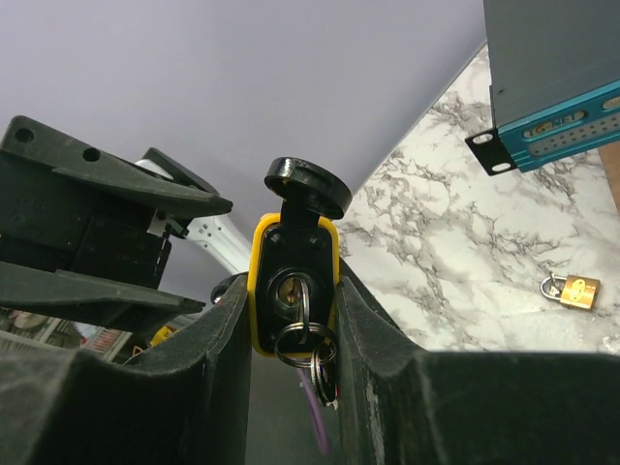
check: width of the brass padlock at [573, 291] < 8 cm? yep
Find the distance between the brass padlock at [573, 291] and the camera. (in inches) 17 in from the camera.
